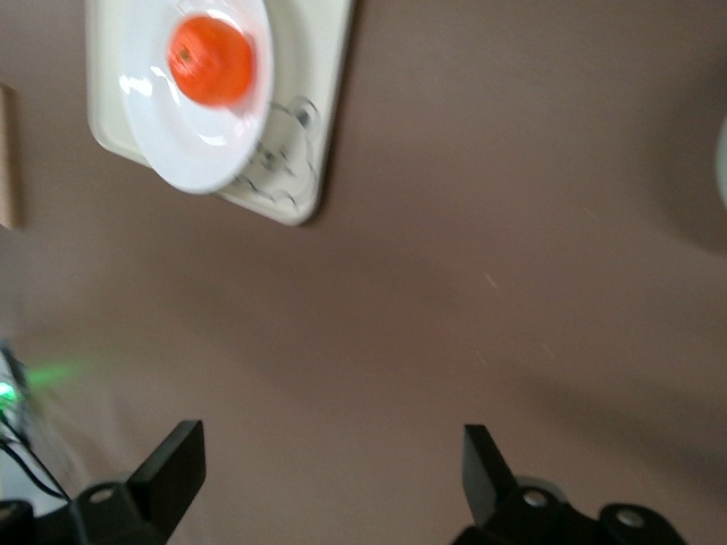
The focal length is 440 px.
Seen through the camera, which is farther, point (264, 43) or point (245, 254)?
point (245, 254)

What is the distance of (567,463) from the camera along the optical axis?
33.2cm

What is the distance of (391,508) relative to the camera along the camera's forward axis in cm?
43.8

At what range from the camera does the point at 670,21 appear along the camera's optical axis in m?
0.25

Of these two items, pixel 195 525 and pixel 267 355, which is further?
pixel 195 525

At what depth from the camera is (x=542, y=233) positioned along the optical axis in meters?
0.31

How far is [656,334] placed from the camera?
28.3 centimetres

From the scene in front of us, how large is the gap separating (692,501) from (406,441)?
0.22 m

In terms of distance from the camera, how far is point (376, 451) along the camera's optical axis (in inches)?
17.03

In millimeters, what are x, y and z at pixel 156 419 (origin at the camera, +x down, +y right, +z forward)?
(217, -314, 652)

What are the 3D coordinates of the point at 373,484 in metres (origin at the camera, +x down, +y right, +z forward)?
(0.213, 0.007, 0.444)

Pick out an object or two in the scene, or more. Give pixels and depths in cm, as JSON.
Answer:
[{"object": "orange", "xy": [210, 59], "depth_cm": 37.5}, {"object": "plate", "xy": [182, 159], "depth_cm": 46.4}]

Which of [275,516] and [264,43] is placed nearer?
[264,43]

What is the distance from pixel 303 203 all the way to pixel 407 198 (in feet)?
0.35

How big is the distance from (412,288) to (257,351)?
0.22 meters

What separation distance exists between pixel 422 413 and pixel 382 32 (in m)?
0.32

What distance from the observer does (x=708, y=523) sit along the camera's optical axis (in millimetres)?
290

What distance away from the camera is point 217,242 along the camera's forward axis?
0.50 meters
